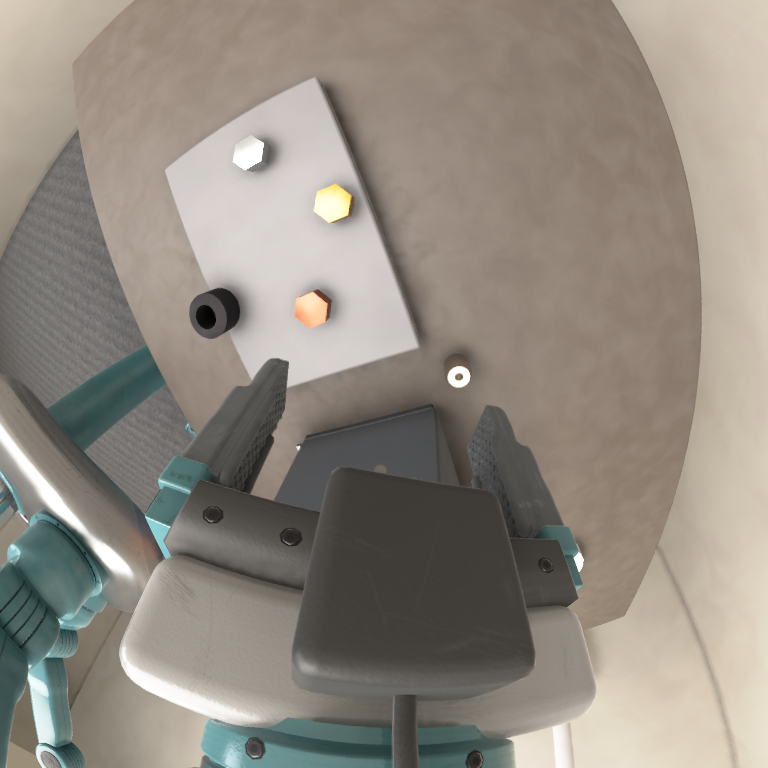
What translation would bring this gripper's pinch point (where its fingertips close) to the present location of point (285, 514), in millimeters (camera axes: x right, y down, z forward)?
(-22, 17, -91)

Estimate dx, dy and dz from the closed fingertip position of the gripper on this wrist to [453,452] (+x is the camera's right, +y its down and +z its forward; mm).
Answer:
(94, 81, 277)

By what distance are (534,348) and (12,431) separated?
71.2cm

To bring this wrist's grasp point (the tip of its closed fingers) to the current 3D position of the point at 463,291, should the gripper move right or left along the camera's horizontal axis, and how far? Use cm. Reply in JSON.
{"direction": "right", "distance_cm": 8.6}

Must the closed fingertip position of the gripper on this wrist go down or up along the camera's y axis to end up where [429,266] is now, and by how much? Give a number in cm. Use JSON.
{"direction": "up", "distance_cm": 13.6}

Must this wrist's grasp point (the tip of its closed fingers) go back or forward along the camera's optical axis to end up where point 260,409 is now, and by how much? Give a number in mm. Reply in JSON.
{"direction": "back", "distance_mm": 45}

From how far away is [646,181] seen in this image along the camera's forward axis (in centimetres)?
24.9

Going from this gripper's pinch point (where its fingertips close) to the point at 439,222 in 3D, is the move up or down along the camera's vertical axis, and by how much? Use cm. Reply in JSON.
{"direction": "up", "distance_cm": 17.8}

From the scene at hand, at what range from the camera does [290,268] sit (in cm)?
32.3

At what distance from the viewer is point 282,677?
36 millimetres

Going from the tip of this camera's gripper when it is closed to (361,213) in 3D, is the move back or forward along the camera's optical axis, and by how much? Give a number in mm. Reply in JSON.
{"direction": "forward", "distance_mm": 135}

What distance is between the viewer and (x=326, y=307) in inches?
12.51

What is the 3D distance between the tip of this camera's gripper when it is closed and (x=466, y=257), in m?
0.238

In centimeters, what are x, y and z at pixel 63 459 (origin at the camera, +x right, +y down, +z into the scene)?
(-44.6, 10.5, 29.8)

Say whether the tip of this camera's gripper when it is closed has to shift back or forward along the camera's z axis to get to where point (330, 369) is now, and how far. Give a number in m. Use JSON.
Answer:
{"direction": "forward", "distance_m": 0.212}

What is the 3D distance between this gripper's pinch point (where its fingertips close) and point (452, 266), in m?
0.232

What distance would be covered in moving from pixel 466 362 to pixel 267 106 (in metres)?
0.356

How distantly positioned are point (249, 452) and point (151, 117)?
1.601ft

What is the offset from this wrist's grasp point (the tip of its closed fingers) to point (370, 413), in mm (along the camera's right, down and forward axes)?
(-17, 26, 262)

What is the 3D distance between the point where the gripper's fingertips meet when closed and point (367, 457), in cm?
20.2
